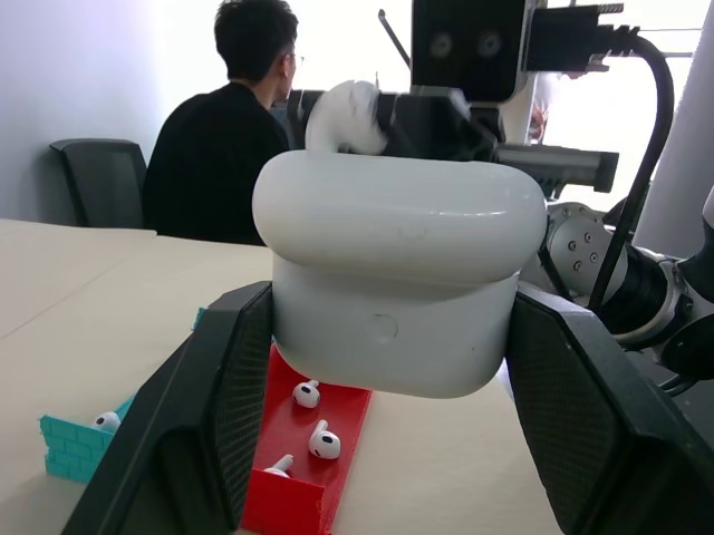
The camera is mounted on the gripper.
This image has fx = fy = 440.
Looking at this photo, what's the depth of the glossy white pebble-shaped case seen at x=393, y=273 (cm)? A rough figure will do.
It's 8 cm away.

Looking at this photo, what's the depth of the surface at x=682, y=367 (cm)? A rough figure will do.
It's 26 cm away.

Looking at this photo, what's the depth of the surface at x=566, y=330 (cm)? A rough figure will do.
It's 7 cm away.

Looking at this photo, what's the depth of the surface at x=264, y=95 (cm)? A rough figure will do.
It's 98 cm away.

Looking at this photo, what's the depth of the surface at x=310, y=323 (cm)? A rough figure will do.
It's 9 cm away.

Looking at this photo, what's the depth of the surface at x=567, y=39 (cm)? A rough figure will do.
It's 15 cm away.

